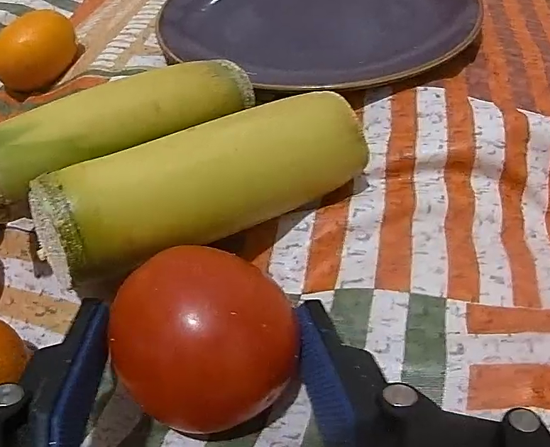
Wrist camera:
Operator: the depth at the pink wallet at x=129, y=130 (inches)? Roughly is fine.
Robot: There isn't a pink wallet in this view.
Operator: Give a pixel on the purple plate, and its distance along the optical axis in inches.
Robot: x=318, y=15, 10 inches
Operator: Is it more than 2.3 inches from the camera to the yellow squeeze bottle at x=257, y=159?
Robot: No yellow squeeze bottle in view, so I can't say.
